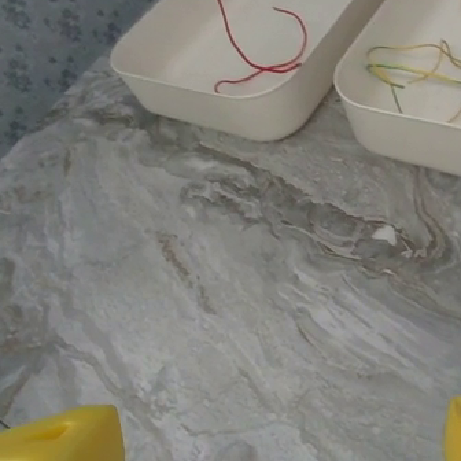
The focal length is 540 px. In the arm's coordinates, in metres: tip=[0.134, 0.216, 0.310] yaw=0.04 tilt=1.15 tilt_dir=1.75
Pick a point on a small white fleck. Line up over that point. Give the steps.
Small white fleck: pixel (383, 233)
Going straight down, the gripper lands: below the image
Error right in the image ≈ 0.005 m
Error up in the image ≈ 0.255 m
Image right, in the arm's axes = (cos(yaw), sin(yaw)) = (cos(0.04), sin(0.04)) = (0.999, 0.040)
Image up, in the arm's axes = (-sin(yaw), cos(yaw)) = (-0.040, 0.999)
Move = error right × image right + error up × image up = 0.005 × (0.999, 0.040) + 0.255 × (-0.040, 0.999) = (-0.005, 0.255) m
New position = tip + move = (0.134, 0.216) + (-0.005, 0.255) = (0.129, 0.471) m
Distance to move = √((-0.005)² + 0.255²) = 0.255 m
Lined up before the move (within 0.02 m)? 0.255 ≥ 0.02, so no
